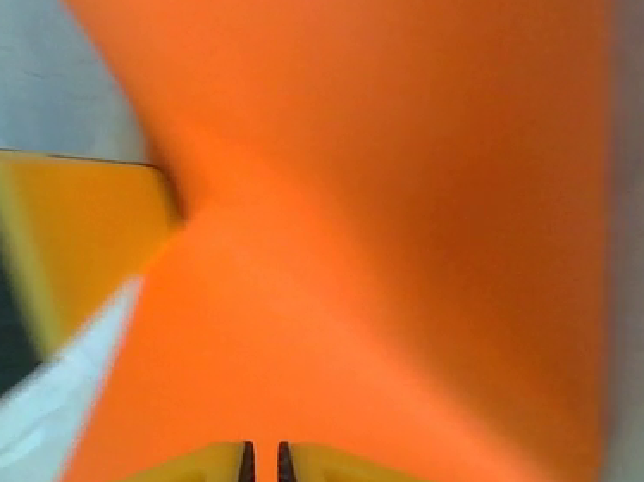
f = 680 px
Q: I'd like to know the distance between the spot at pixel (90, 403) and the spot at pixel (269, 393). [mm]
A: 88 mm
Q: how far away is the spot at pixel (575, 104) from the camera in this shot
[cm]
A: 8.0 cm
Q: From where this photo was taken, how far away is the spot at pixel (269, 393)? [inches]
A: 5.4 in
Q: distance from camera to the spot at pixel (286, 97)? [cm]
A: 10.9 cm
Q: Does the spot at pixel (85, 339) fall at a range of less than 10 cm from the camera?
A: No
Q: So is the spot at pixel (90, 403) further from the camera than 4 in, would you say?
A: Yes
